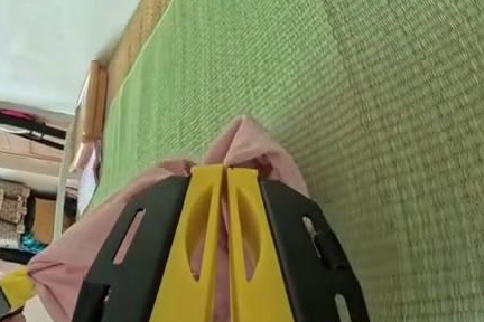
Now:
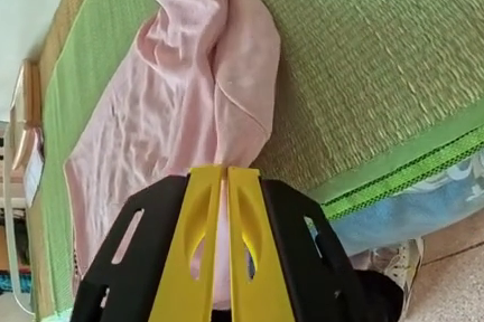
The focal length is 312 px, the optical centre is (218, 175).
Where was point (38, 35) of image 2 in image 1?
[110, 38]
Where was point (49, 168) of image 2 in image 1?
[102, 195]
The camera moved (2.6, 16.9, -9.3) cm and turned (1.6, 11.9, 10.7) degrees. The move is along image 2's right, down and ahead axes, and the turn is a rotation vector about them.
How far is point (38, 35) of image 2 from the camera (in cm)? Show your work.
In image 1: (110, 38)
Lens distortion: too large to triangulate
Estimated depth: about 94.5 cm
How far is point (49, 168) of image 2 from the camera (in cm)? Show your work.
In image 1: (102, 195)
Lens distortion: too large to triangulate
Estimated depth: about 81.6 cm
